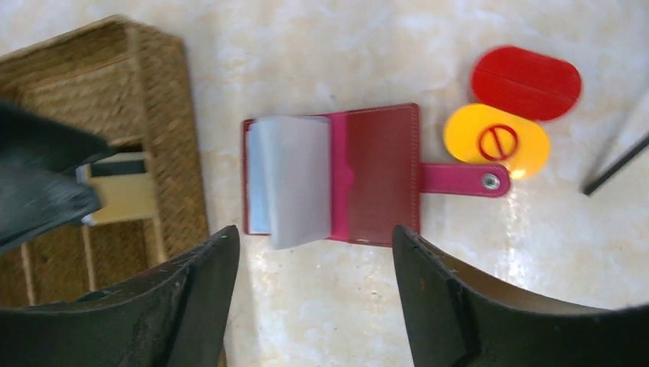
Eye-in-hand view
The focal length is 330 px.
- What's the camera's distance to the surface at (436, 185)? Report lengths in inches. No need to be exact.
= 9
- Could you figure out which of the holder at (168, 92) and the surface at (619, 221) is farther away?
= holder at (168, 92)
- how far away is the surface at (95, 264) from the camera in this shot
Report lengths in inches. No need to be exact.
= 12
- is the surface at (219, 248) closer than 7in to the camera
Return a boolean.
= True
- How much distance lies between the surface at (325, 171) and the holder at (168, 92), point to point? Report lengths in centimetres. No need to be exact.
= 16
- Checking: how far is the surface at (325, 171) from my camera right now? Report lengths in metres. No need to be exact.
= 0.26
